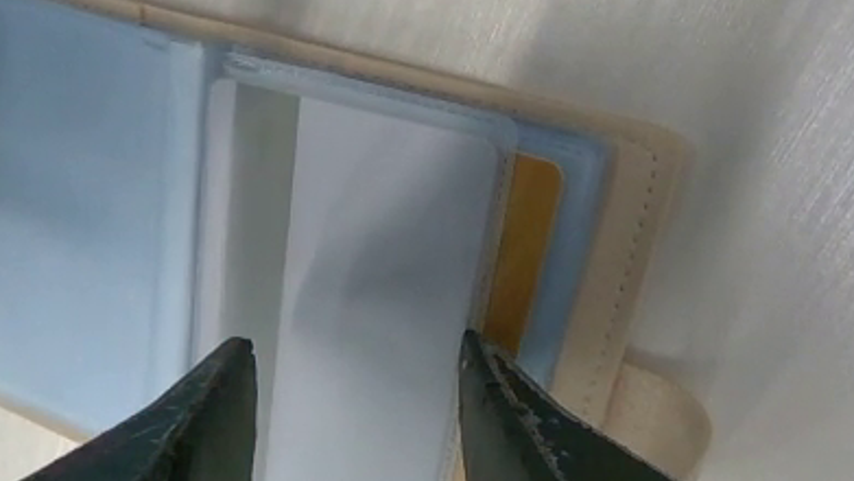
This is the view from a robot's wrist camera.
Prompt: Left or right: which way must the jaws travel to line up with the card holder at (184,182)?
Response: left

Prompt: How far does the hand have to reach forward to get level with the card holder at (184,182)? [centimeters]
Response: 4.1

